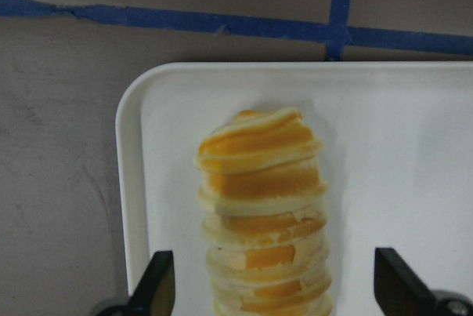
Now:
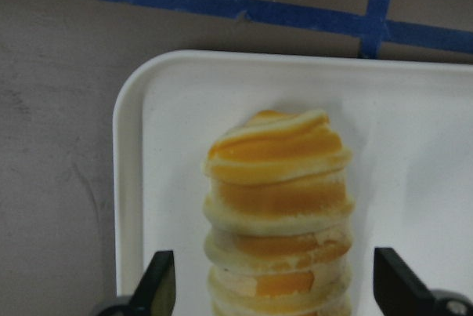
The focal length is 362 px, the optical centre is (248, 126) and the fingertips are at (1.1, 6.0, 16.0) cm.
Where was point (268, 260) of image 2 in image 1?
[254, 236]
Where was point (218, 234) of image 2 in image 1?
[211, 218]
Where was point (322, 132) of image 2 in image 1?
[294, 126]
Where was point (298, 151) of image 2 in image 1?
[274, 143]
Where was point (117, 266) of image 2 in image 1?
[126, 253]
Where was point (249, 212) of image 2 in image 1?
[236, 197]
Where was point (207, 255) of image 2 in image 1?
[203, 238]
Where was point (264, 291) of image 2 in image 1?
[252, 264]
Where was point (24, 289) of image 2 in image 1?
[45, 280]
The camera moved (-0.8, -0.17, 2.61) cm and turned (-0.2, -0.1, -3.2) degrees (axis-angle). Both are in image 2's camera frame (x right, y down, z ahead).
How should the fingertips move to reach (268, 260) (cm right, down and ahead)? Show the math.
Same point in image 1: (254, 236)
Lens distortion: small
Without the rotation = (254, 236) rotated by (0.2, 0.1, 3.2) degrees = (249, 235)
Parallax in y = 235 - 260 = -25 px
Pixels from centre = 235 - 126 = 109 px
Depth = (focal length * move down - pixels from centre * move ahead) / parallax = (362 * (-0.17) - 109 * 2.61) / (-25) = (-61.54 - 284.49) / (-25) = -346.03 / (-25) = 13.8 cm
Right of the camera = (x - centre x) * depth / focal length = (268 - 248) * 13.8 / 362 = 0.8 cm
Down from the camera = (y - centre y) * depth / focal length = (260 - 126) * 13.8 / 362 = 5.1 cm
From the fingertips = (right, down, depth) - fingertips = (0.8, 5.1, 13.8) - (1.1, 6.0, 16.0) = (-0.3, -0.9, -2.2) cm
Between the fingers? maybe
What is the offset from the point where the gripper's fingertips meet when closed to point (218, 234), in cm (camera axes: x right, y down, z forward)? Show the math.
Same point in image 1: (211, 218)
Lens distortion: small
Without the rotation = (211, 218) rotated by (0.2, 0.1, 3.2) degrees = (207, 214)
Parallax in y = 214 - 234 = -20 px
Pixels from centre = 214 - 126 = 88 px
Depth = (focal length * move down - pixels from centre * move ahead) / parallax = (362 * (-0.17) - 88 * 2.61) / (-20) = (-61.54 - 229.68) / (-20) = -291.22 / (-20) = 14.6 cm
Right of the camera = (x - centre x) * depth / focal length = (218 - 248) * 14.6 / 362 = -1.2 cm
Down from the camera = (y - centre y) * depth / focal length = (234 - 126) * 14.6 / 362 = 4.4 cm
From the fingertips = (right, down, depth) - fingertips = (-1.2, 4.4, 14.6) - (1.1, 6.0, 16.0) = (-2.3, -1.6, -1.4) cm
Between the fingers? maybe
